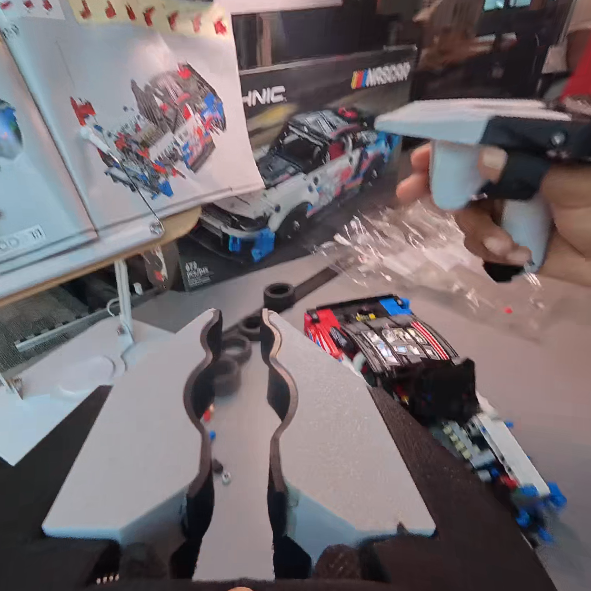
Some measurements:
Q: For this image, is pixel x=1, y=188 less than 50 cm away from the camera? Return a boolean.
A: true
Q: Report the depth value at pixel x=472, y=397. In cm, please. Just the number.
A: 29.9
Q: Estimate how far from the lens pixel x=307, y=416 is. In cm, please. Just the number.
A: 8.5
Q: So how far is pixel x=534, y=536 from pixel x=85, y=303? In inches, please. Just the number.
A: 81.2
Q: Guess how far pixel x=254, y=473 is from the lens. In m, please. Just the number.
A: 0.305
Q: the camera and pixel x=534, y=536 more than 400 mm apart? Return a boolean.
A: false
